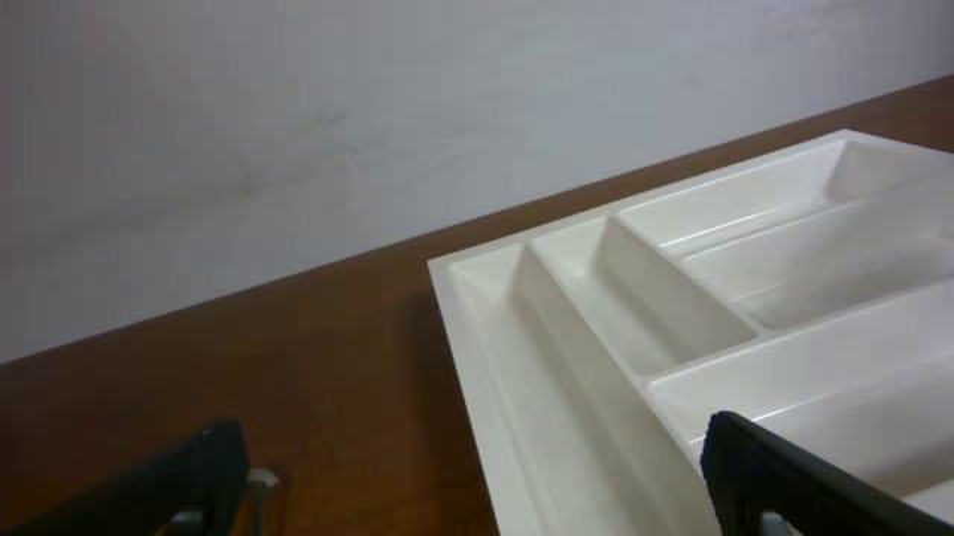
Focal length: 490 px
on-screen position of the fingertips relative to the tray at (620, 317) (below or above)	Below
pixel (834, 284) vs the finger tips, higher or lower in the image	Higher
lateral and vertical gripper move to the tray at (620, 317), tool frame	Right: 4.5 inches, down: 5.3 inches
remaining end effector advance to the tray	10.3 inches
